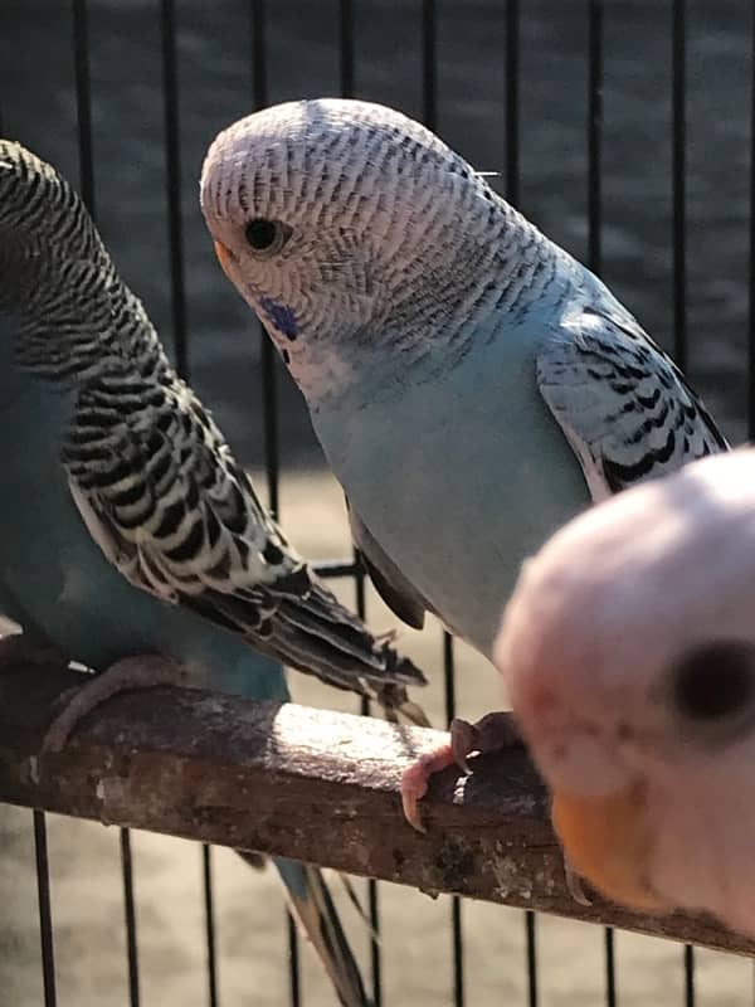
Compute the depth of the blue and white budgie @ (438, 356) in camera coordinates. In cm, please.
About 36 cm.
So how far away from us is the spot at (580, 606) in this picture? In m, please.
I'd estimate 0.22 m.
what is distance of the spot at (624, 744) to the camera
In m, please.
0.22 m, roughly.
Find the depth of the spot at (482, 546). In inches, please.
Roughly 14 in from the viewpoint.
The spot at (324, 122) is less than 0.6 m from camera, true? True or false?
true
